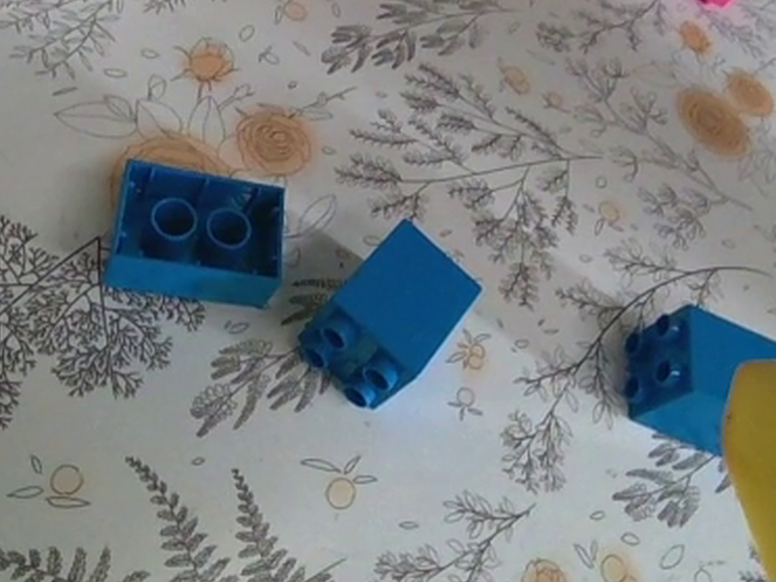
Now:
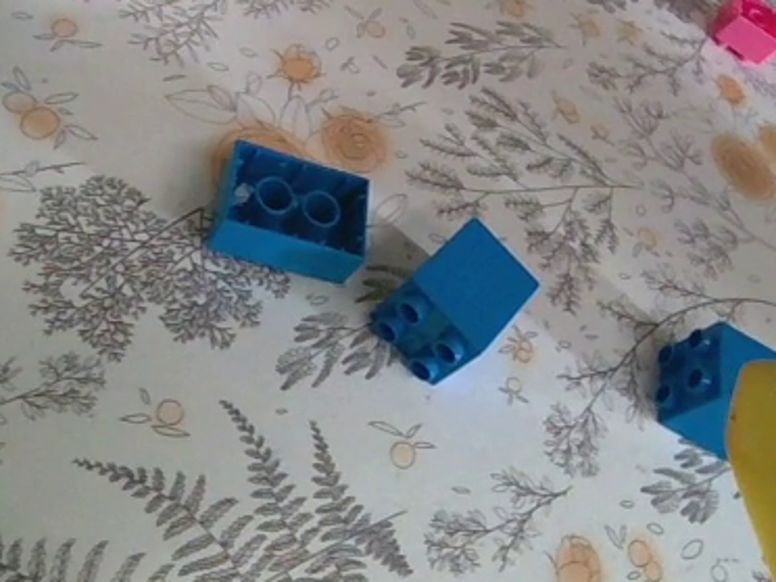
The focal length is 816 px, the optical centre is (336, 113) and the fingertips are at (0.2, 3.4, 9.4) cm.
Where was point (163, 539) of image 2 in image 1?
out of view
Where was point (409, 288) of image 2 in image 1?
[333, 310]
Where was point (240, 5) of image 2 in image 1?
[140, 0]
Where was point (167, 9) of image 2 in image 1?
[55, 13]
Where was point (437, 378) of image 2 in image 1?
[375, 403]
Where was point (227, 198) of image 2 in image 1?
[119, 228]
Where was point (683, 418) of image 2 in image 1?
[655, 412]
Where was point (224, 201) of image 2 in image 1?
[117, 230]
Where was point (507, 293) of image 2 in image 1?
[446, 301]
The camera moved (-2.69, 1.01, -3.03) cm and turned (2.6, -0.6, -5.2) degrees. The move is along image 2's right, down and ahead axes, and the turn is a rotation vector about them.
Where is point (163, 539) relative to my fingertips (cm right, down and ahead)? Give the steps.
In image 1: out of view, so can't triangulate
Depth by eye: about 21.0 cm
Right of the camera = (x - centre x) * depth / focal length = (163 - 336) * 21.0 / 816 = -4.5 cm
Down from the camera = (y - centre y) * depth / focal length = (539 - 113) * 21.0 / 816 = 11.0 cm
From the fingertips = (right, down, depth) - fingertips = (-4.5, 11.0, 21.0) - (0.2, 3.4, 9.4) = (-4.7, 7.6, 11.6) cm
Is that point where the fingertips would close? no
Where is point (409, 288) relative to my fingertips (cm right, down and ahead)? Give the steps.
In image 1: (333, 310)
Lens distortion: small
Without the rotation = (333, 310) rotated by (-2.6, 0.6, 5.2) degrees = (322, 349)
Disparity in x = 322 - 409 = -87 px
Pixels from centre = 322 - 336 = -14 px
Depth = (focal length * move right - pixels from centre * move ahead) / disparity = (816 * (-2.69) - (-14) * (-3.03)) / (-87) = (-2195.04 - 42.42) / (-87) = -2237.46 / (-87) = 25.7 cm
Right of the camera = (x - centre x) * depth / focal length = (409 - 336) * 25.7 / 816 = 2.3 cm
Down from the camera = (y - centre y) * depth / focal length = (288 - 113) * 25.7 / 816 = 5.5 cm
From the fingertips = (right, down, depth) - fingertips = (2.3, 5.5, 25.7) - (0.2, 3.4, 9.4) = (2.1, 2.1, 16.3) cm
Is that point where the fingertips would close? no
